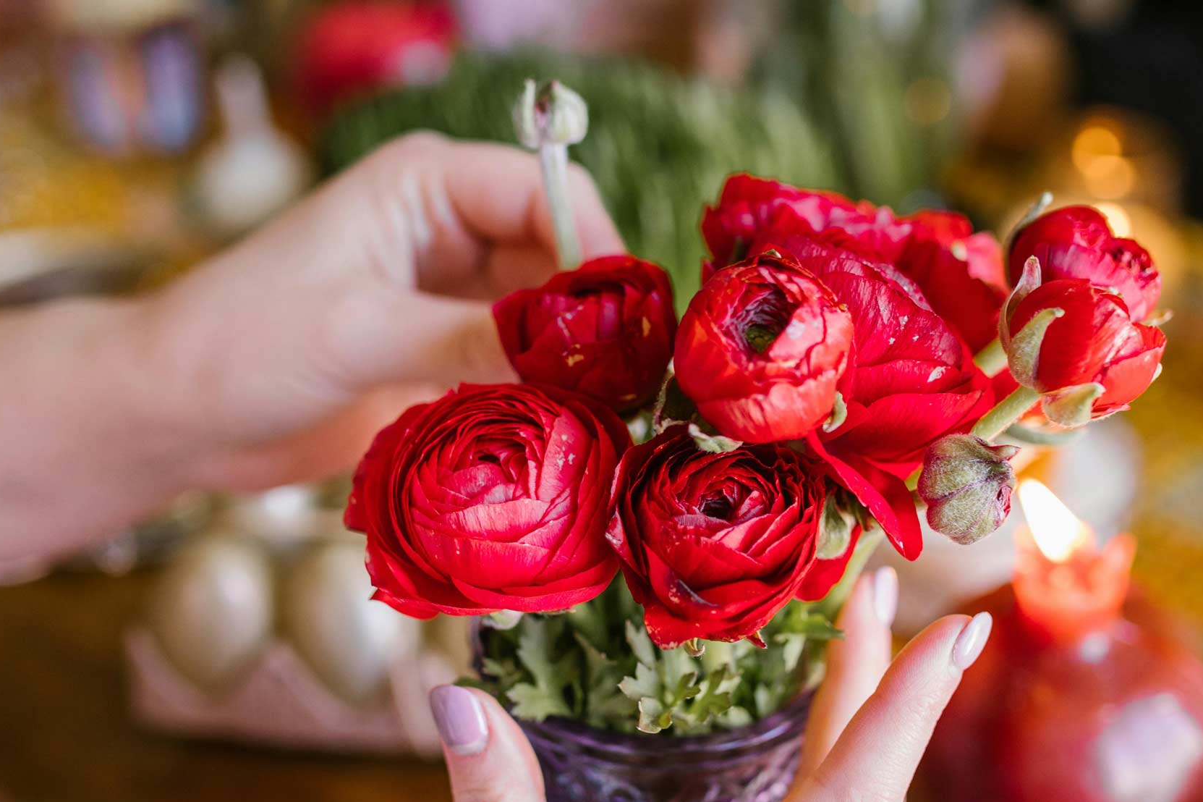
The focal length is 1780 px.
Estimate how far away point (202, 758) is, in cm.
54.2
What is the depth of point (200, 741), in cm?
54.6
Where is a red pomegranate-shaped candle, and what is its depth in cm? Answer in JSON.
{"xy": [1074, 740], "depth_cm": 43.5}
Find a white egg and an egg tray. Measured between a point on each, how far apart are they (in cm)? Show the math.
White egg: pixel (344, 622), depth ≈ 51.4 cm
Egg tray: pixel (286, 703), depth ≈ 52.1 cm
Gap in the image plane ≈ 3.0 cm
Depth gap = 52.1 - 51.4 = 0.7 cm
Total distance = √(gap in the image plane² + depth gap²) = √(3.0² + 0.7²) = 3.1 cm
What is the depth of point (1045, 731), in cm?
43.6
